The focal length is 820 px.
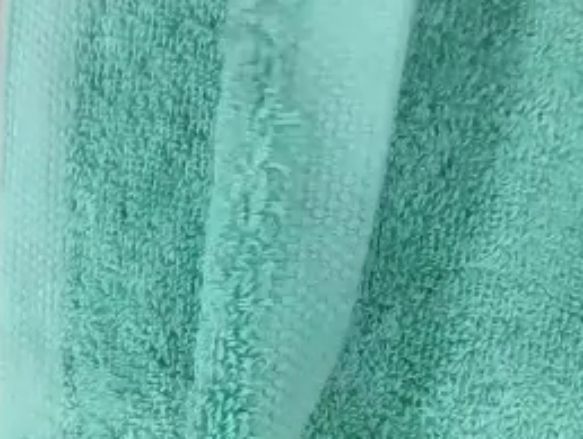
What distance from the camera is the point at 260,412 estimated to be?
14.0cm

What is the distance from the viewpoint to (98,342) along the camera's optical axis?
6.77 inches

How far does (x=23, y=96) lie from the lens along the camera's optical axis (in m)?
0.17

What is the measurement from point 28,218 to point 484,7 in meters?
0.10

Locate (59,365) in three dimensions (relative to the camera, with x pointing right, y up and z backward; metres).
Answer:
(-0.051, -0.032, -0.175)

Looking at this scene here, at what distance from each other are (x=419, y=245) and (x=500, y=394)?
34 millimetres

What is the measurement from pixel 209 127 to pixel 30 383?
72mm

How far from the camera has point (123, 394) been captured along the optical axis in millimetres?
173

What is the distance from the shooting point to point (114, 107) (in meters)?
0.16

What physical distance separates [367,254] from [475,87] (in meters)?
0.04

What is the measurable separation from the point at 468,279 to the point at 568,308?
0.02 metres

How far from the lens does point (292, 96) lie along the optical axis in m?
0.14

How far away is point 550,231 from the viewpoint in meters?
0.15

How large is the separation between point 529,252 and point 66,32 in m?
0.10

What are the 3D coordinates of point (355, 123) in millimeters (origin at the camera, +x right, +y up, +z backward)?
(12, 17, -148)

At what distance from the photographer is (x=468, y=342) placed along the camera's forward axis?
158 mm

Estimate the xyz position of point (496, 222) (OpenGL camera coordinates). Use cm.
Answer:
(3.9, 0.0, -15.5)

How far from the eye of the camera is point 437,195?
15.5cm
